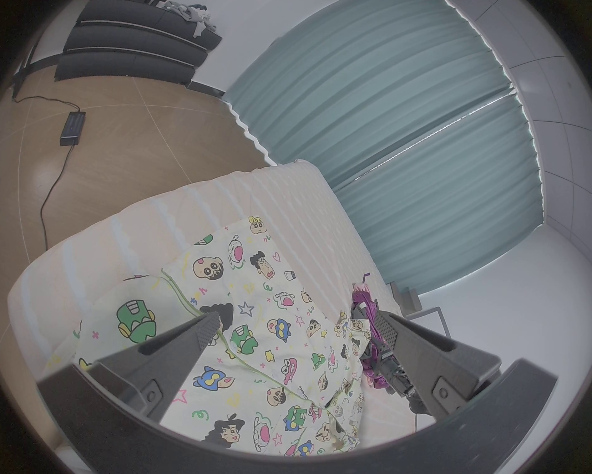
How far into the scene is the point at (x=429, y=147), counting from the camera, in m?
1.059 m.
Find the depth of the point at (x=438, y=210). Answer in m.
1.274 m.
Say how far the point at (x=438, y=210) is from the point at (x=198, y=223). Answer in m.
1.898 m.
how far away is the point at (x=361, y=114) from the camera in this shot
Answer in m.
1.158 m.
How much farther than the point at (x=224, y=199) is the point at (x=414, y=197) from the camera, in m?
0.987 m.
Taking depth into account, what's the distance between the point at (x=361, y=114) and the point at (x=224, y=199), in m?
1.498 m.
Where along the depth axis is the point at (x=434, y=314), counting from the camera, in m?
1.363 m.
